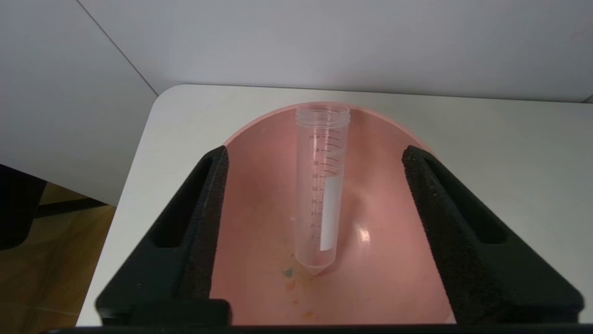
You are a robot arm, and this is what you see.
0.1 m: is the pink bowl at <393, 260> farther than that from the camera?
yes
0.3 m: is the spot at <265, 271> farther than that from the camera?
no
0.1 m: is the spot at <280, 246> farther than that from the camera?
yes
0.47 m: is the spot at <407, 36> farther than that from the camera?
no
